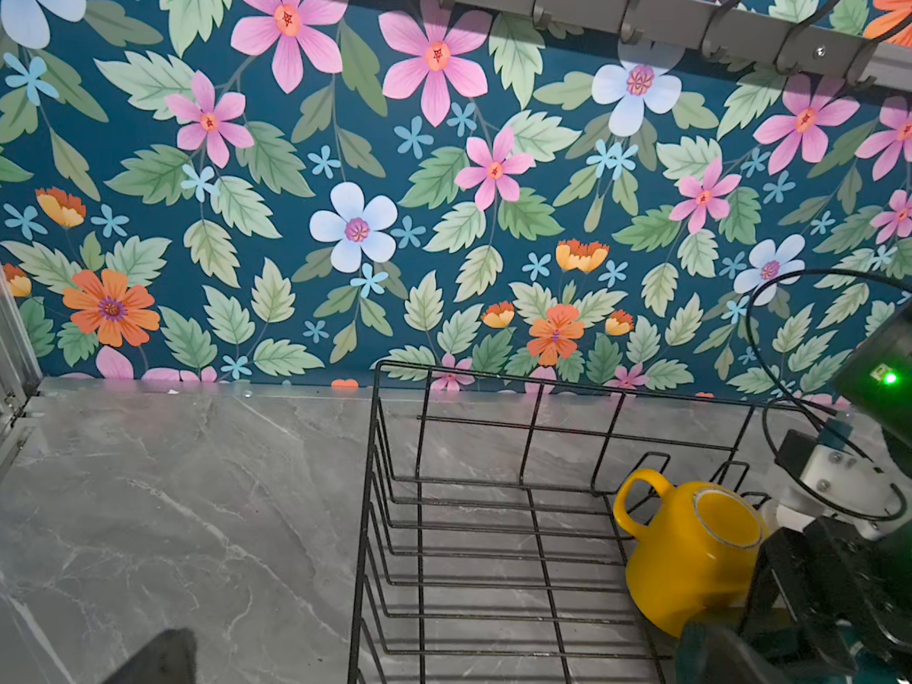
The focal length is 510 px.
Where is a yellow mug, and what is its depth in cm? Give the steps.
Location: (688, 573)
Edge pixels: (653, 623), (702, 482)
Size in the image = sqrt((702 - 653)**2 + (623 - 482)**2) = 149 px
Actual size ~ 11.6 cm
Depth = focal length * actual size / size in the image = 510 * 11.6 / 149 = 39.7 cm
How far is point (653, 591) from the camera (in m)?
0.413
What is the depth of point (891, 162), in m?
0.560
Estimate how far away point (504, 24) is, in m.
0.436
